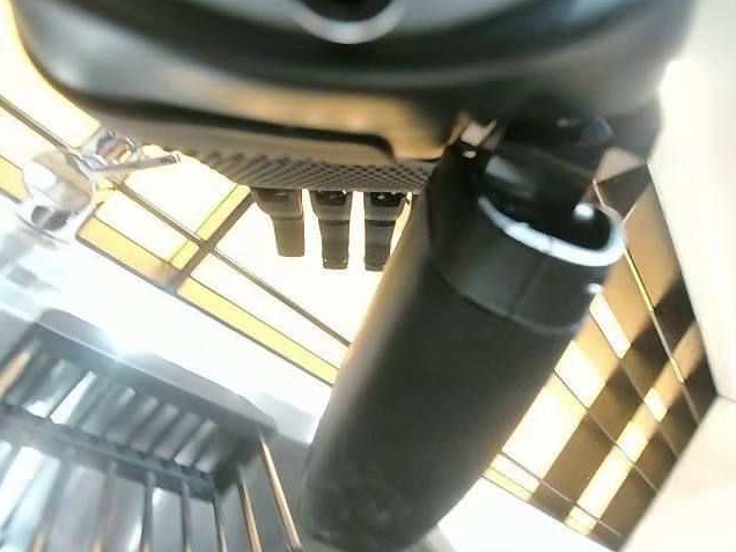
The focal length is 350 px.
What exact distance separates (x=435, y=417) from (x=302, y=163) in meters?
0.053

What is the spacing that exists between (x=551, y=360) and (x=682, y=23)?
0.152 ft

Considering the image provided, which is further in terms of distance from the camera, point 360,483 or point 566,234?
point 360,483

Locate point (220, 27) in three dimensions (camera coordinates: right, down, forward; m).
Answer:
(-0.016, -0.027, 0.041)

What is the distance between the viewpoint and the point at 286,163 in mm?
69

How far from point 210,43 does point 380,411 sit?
0.060 meters

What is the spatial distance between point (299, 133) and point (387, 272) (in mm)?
26

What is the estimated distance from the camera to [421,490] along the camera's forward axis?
0.230 feet

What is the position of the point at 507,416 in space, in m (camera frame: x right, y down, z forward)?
(0.025, 0.025, 0.061)

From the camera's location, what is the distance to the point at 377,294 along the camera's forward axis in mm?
64

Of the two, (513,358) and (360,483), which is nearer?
(513,358)

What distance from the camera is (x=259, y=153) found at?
0.210 ft

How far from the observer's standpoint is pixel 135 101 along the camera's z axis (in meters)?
0.048

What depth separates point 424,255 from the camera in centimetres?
5.4

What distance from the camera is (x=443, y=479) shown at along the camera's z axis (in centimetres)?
6.8

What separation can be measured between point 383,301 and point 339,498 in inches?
1.97

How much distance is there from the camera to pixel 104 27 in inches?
1.61

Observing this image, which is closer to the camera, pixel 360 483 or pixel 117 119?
pixel 117 119

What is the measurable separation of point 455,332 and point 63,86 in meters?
0.062

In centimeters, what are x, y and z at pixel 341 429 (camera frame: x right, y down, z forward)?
(-0.5, 3.2, 7.3)

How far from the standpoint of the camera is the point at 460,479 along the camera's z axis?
68 millimetres
